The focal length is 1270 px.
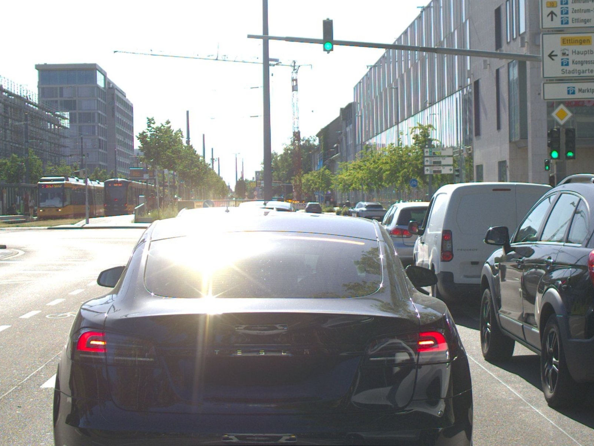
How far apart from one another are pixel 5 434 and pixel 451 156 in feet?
236

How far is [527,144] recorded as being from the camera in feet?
240

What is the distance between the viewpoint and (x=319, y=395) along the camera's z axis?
5.44 meters

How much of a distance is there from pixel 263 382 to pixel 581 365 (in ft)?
13.3

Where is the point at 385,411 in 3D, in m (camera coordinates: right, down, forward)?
(0.37, 0.79, 5.33)

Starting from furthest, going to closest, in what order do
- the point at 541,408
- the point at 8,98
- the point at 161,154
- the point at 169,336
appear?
the point at 161,154 > the point at 8,98 > the point at 541,408 > the point at 169,336

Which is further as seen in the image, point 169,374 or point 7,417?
point 7,417

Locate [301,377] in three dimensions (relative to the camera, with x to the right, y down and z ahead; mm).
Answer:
(18, 643, 5339)

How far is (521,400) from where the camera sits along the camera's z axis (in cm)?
978

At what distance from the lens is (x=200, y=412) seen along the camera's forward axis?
521 cm

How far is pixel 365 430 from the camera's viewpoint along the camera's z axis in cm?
529

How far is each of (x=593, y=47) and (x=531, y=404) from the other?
81.1 ft

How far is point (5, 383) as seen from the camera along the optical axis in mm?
10558

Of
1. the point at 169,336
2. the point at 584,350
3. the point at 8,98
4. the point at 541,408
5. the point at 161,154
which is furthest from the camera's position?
the point at 161,154

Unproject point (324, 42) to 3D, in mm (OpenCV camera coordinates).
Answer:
(718, -4651, 32982)

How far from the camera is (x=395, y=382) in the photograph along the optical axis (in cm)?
534

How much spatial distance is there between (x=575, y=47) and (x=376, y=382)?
1138 inches

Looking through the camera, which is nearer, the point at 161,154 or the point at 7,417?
the point at 7,417

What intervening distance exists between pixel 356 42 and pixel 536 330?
23.3m

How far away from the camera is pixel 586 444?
8.04m

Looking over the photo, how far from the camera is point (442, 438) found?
5.35 meters

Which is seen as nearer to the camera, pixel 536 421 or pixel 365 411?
pixel 365 411

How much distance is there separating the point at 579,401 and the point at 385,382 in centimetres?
411
